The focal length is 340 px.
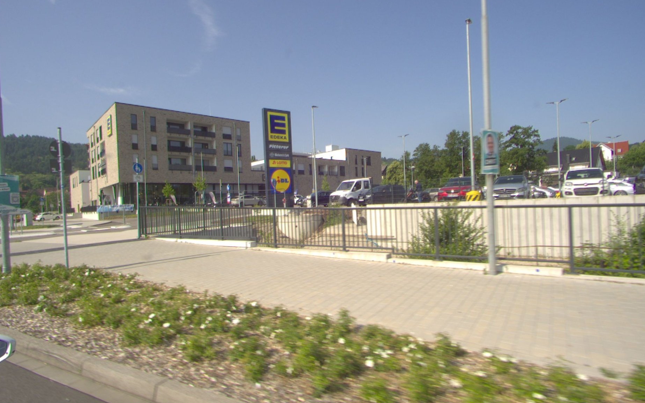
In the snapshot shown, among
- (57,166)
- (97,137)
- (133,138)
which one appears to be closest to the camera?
(57,166)

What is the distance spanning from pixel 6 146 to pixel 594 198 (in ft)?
58.6

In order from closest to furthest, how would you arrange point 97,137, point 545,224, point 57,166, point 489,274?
1. point 489,274
2. point 57,166
3. point 545,224
4. point 97,137

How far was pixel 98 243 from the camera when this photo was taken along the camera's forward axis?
12794 mm

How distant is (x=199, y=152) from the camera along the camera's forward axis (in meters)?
62.5

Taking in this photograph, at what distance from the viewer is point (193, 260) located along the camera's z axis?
30.2 ft

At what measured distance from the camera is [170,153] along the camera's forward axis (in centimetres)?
5944

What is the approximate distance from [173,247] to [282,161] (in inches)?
696

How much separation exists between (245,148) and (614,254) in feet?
212

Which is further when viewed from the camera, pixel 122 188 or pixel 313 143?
pixel 122 188

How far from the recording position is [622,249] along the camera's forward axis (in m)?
10.2

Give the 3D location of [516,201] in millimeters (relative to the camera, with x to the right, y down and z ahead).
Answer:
(8031, -3, 14300)

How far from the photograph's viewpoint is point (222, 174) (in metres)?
65.6

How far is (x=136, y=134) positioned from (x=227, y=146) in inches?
642

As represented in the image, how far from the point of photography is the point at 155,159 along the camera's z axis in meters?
57.5

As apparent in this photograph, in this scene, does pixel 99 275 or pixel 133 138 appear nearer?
pixel 99 275

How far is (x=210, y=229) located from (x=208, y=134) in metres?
50.2

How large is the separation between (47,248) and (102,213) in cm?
4501

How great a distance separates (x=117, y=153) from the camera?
54451 millimetres

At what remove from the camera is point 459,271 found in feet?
23.7

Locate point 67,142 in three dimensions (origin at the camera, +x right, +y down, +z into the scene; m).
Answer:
(-6.00, -1.32, 8.00)

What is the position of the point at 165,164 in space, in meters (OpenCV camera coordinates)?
(-26.95, -6.01, 58.40)

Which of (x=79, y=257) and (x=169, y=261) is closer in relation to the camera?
(x=169, y=261)
